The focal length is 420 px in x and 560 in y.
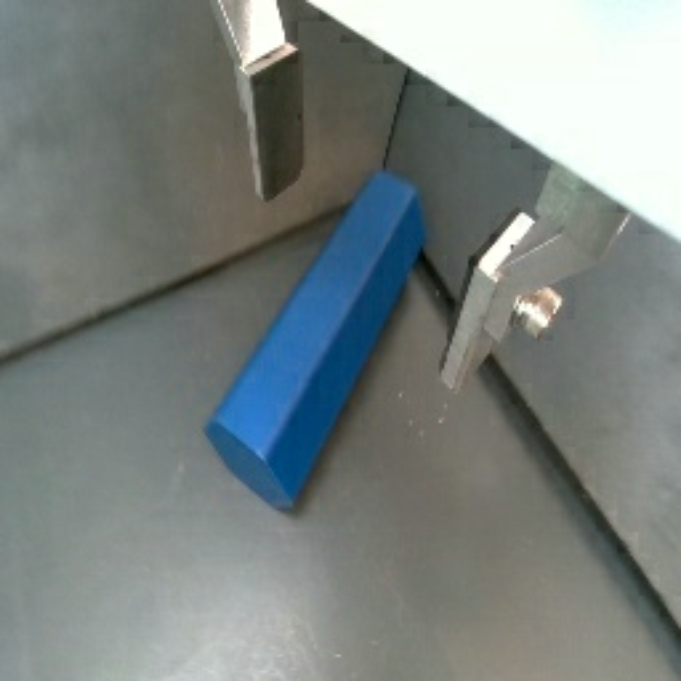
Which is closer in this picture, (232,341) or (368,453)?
(368,453)

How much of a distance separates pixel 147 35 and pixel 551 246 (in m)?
0.234

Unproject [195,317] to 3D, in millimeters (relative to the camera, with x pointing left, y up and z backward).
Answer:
(83, 12, -253)

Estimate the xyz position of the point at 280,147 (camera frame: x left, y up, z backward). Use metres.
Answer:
(0.020, 0.058, -0.163)

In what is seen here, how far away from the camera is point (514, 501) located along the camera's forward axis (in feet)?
0.690

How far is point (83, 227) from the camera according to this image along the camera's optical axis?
23.4 cm

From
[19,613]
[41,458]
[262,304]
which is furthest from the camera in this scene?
[262,304]

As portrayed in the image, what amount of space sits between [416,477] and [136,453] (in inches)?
5.68

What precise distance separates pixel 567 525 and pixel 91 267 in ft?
0.908

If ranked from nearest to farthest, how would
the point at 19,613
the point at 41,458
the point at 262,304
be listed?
the point at 19,613
the point at 41,458
the point at 262,304

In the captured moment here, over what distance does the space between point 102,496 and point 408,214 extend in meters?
0.196

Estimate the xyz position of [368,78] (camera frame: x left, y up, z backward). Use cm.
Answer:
(-2.5, 13.6, -28.3)

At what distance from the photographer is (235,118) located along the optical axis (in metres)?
0.255

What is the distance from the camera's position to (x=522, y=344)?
228 millimetres

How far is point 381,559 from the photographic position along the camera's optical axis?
19.5cm

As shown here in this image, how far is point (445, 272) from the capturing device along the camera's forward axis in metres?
0.260

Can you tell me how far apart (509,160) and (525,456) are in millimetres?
128

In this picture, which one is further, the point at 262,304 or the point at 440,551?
the point at 262,304

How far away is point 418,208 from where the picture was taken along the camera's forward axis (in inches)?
9.82

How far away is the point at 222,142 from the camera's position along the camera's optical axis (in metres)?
0.254

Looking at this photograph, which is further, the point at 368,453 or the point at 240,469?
the point at 368,453

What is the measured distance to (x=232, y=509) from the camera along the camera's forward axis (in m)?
0.203

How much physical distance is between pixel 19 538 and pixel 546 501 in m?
0.256
